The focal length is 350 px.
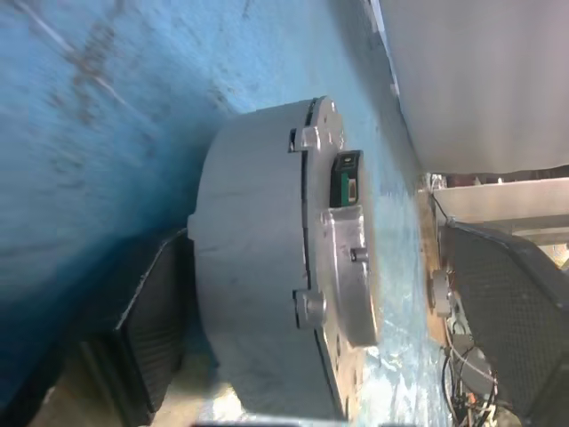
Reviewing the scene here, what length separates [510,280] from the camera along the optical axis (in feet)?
0.236

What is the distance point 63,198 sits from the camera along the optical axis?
6.9 centimetres

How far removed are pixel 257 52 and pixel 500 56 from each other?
495 mm

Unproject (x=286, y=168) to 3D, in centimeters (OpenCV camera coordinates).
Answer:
(0.0, -1.0, 7.7)

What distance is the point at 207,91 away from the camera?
0.116m

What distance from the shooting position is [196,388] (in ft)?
0.311

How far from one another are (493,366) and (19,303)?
0.317 feet

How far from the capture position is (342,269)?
0.268 ft

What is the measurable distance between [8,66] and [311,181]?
61 mm

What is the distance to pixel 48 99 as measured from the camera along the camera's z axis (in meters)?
0.069

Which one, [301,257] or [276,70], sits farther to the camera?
[276,70]

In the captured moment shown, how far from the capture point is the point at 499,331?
76 mm

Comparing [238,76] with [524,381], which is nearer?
[524,381]

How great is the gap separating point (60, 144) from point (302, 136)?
0.167 ft

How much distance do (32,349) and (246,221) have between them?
46 millimetres

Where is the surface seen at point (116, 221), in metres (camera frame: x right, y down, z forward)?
(-0.039, 0.002, 0.079)

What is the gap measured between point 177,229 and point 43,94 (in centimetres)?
3.9

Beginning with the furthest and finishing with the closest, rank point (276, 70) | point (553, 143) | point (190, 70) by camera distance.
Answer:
1. point (553, 143)
2. point (276, 70)
3. point (190, 70)

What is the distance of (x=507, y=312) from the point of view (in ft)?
0.240

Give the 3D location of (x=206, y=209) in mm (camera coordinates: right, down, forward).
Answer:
(-18, -1, 80)

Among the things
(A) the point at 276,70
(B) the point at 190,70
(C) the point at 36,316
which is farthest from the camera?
(A) the point at 276,70

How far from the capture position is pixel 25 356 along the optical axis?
0.202 feet
